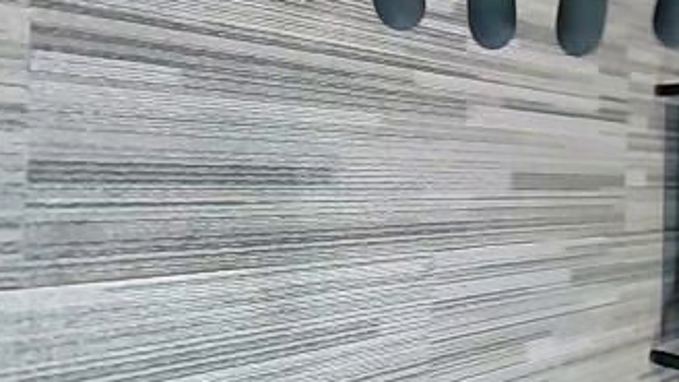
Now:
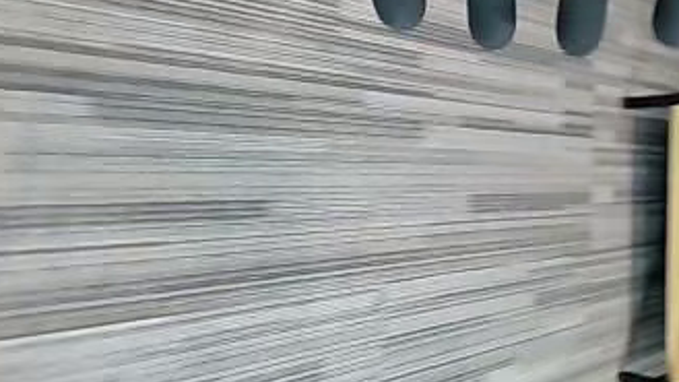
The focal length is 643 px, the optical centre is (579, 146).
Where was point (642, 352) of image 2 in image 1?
[674, 332]
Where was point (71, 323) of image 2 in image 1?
[163, 270]
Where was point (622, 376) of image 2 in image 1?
[654, 355]
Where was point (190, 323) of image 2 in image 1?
[264, 276]
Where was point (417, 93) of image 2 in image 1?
[463, 75]
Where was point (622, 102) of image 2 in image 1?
[654, 89]
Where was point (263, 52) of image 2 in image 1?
[326, 32]
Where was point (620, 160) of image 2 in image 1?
[652, 145]
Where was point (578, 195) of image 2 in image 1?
[613, 177]
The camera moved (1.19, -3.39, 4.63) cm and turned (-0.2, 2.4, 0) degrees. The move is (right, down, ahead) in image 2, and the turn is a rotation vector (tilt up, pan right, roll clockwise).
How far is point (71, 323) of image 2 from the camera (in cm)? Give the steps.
Match in image 1: (163, 270)
Lens distortion: small
With the camera's turn undone = (163, 270) rotated by (0.2, -2.4, 0) degrees = (124, 271)
Disparity in x = 124 - 71 = 53 px
Pixels from centre = 124 - 579 = -455 px
Depth = (focal length × move right - pixels from centre × move ahead) / disparity = (643 × 1.19 - (-455) × 4.63) / 53 = (765.17 - (-2106.65)) / 53 = 2871.82 / 53 = 54.2 cm
